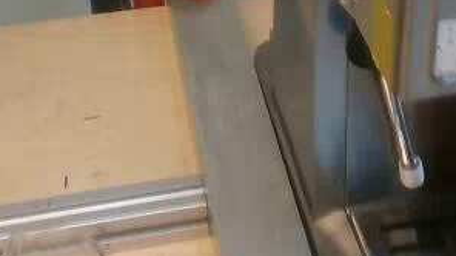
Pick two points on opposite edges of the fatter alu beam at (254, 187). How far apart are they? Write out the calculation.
Actual size ≈ 4.9 cm
Edges: (208, 200), (287, 178)
Apparent size = √((287 - 208)² + (200 - 178)²) = 82 px
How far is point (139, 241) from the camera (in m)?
0.587
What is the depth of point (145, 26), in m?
0.786
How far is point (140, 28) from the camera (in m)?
0.785
